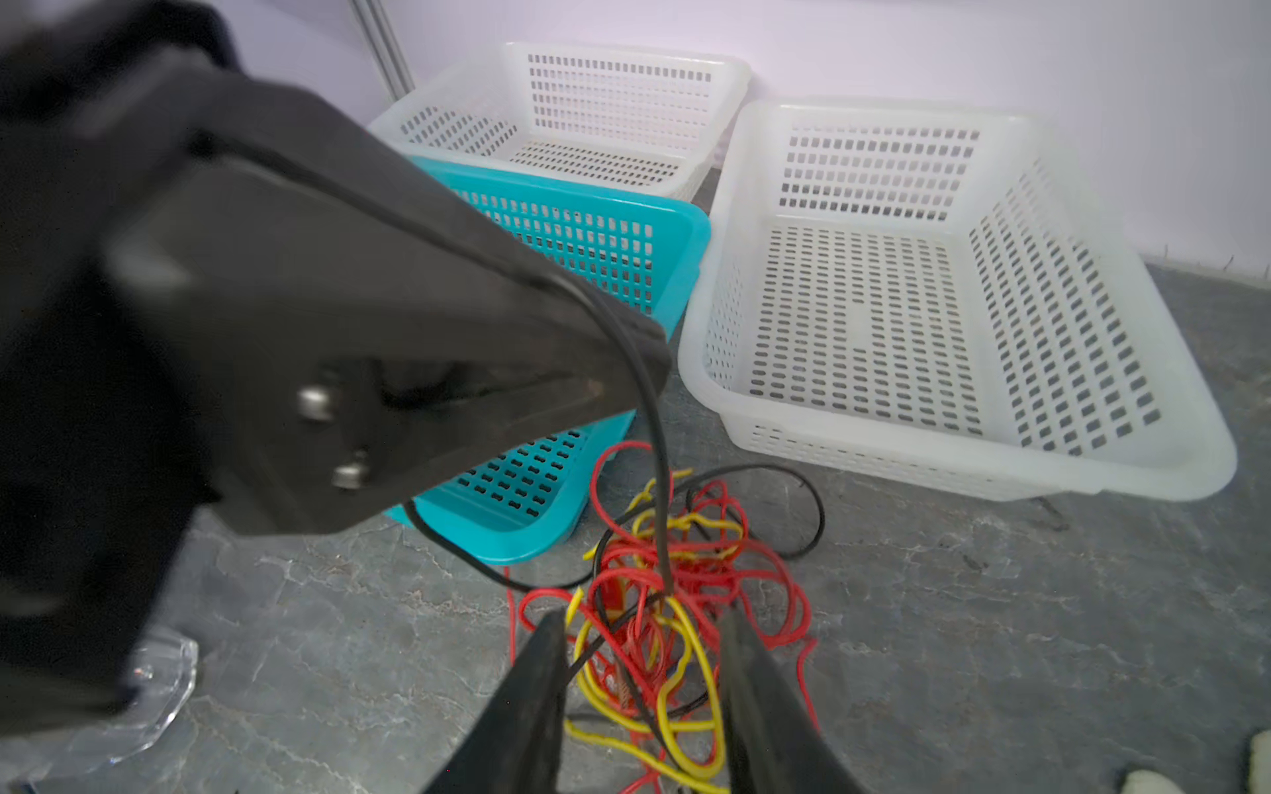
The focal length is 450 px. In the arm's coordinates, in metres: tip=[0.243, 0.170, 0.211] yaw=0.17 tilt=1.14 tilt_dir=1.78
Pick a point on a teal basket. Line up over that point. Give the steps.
Teal basket: pixel (619, 238)
Spot straight below the gripper: (664, 710)
Error right in the image ~ -0.022 m
Error up in the image ~ 0.291 m
Image right, in the arm's axes = (cos(yaw), sin(yaw)) = (cos(0.17), sin(0.17)) = (0.986, 0.169)
Image up, in the arm's axes = (-sin(yaw), cos(yaw)) = (-0.169, 0.986)
Move = error right * image right + error up * image up = -0.022 * (0.986, 0.169) + 0.291 * (-0.169, 0.986) = (-0.071, 0.283) m
New position = tip + move = (0.243, 0.170) + (-0.071, 0.283) = (0.172, 0.453) m
Distance to move = sqrt((-0.071)**2 + 0.283**2) = 0.292 m
Already lined up (within 0.02 m)? 0.292 >= 0.02, so no
